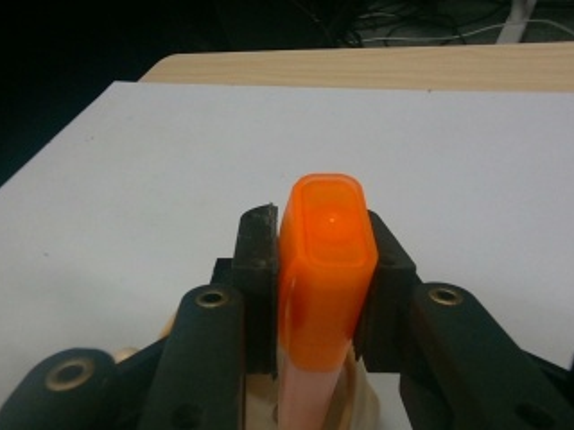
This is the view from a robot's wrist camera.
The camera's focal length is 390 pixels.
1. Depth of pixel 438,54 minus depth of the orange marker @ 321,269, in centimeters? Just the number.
29.9
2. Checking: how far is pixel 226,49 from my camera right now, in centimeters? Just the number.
143.4
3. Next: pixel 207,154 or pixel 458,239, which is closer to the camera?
pixel 458,239
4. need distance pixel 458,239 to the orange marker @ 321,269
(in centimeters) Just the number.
17.4
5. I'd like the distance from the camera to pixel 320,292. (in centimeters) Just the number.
7.1
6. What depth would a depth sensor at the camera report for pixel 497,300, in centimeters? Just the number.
19.3
